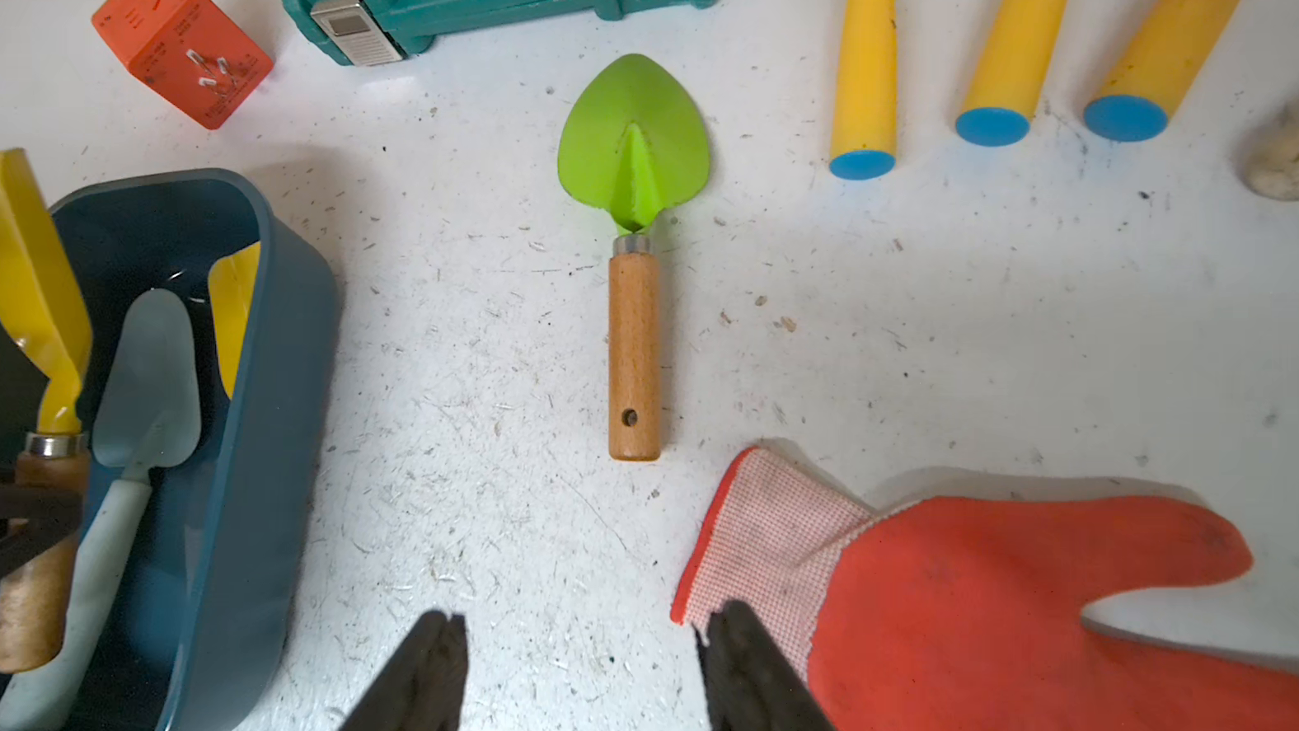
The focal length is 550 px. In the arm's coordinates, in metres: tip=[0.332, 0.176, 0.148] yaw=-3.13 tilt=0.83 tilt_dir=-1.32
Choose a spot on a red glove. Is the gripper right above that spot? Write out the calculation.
Red glove: pixel (1013, 720)
Where the gripper would land: (660, 583)
Gap right in the image ≈ 0.108 m
Gap up in the image ≈ -0.032 m
Image right, in the arm's axes = (cos(yaw), sin(yaw)) = (cos(-3.13), sin(-3.13)) = (-1.000, -0.012)
Image up, in the arm's axes = (-sin(yaw), cos(yaw)) = (0.012, -1.000)
Move = gap right * image right + gap up * image up = 0.108 * (-1.000, -0.012) + (-0.032) * (0.012, -1.000) = (-0.108, 0.031) m
New position = tip + move = (0.332, 0.176) + (-0.108, 0.031) = (0.224, 0.207) m
Length of the move = sqrt((-0.108)^2 + 0.031^2) = 0.112 m
Lined up (within 0.02 m)? 0.112 >= 0.02, so no
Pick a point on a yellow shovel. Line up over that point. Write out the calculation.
Yellow shovel: pixel (18, 253)
Where the gripper would land: (660, 583)
Gap right in the image ≈ -0.217 m
Gap up in the image ≈ 0.105 m
Image right, in the arm's axes = (cos(yaw), sin(yaw)) = (cos(-3.13), sin(-3.13)) = (-1.000, -0.012)
Image up, in the arm's axes = (-sin(yaw), cos(yaw)) = (0.012, -1.000)
Move = gap right * image right + gap up * image up = -0.217 * (-1.000, -0.012) + 0.105 * (0.012, -1.000) = (0.218, -0.102) m
New position = tip + move = (0.332, 0.176) + (0.218, -0.102) = (0.550, 0.074) m
Length of the move = sqrt(0.218^2 + (-0.102)^2) = 0.241 m
Lined up before the move (within 0.02 m)? 0.241 >= 0.02, so no
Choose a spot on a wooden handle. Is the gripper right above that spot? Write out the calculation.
Wooden handle: pixel (634, 267)
Where the gripper would land: (660, 583)
Gap right in the image ≈ -0.003 m
Gap up in the image ≈ 0.114 m
Image right, in the arm's axes = (cos(yaw), sin(yaw)) = (cos(-3.13), sin(-3.13)) = (-1.000, -0.012)
Image up, in the arm's axes = (-sin(yaw), cos(yaw)) = (0.012, -1.000)
Move = gap right * image right + gap up * image up = -0.003 * (-1.000, -0.012) + 0.114 * (0.012, -1.000) = (0.004, -0.114) m
New position = tip + move = (0.332, 0.176) + (0.004, -0.114) = (0.336, 0.062) m
Length of the move = sqrt(0.004^2 + (-0.114)^2) = 0.114 m
Lined up (within 0.02 m)? 0.114 >= 0.02, so no
